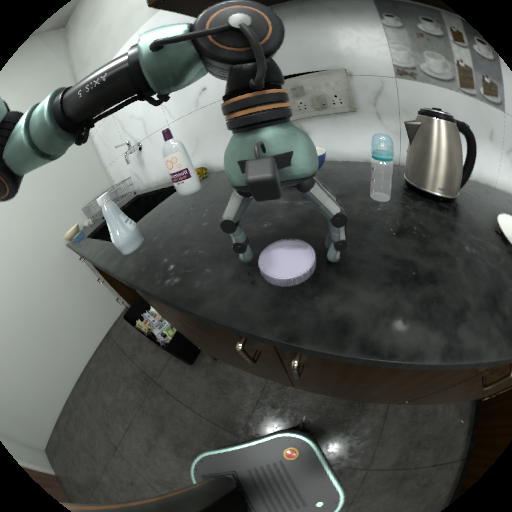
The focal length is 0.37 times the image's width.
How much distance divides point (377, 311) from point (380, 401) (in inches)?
25.02

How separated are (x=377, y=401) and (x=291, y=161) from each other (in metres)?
0.804

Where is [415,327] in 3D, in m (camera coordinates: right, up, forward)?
(0.164, -0.073, 0.137)

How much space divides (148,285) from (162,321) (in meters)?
1.008

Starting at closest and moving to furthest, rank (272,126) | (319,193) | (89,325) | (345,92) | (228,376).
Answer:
(272,126)
(319,193)
(345,92)
(228,376)
(89,325)

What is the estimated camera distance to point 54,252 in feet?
2.609

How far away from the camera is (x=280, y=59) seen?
0.357 metres

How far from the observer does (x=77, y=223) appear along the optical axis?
2.845ft

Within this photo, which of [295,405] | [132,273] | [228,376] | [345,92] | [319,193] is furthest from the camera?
[228,376]

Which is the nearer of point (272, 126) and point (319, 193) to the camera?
point (272, 126)

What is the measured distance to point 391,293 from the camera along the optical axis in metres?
0.176

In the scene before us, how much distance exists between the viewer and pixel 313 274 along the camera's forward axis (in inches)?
8.99

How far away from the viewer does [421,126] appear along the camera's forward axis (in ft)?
0.705

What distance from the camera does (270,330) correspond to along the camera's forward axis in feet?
0.615

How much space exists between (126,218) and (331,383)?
0.656m

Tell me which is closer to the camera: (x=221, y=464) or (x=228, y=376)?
(x=221, y=464)

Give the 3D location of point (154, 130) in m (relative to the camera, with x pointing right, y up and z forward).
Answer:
(-0.503, 0.622, 0.704)

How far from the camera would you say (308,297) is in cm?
20.6

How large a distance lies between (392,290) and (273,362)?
0.329 metres

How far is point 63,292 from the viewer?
866 mm

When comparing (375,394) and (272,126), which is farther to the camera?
(375,394)

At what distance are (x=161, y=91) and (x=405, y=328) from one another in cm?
31.4

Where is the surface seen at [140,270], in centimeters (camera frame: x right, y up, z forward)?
(-23.2, -2.9, 33.4)
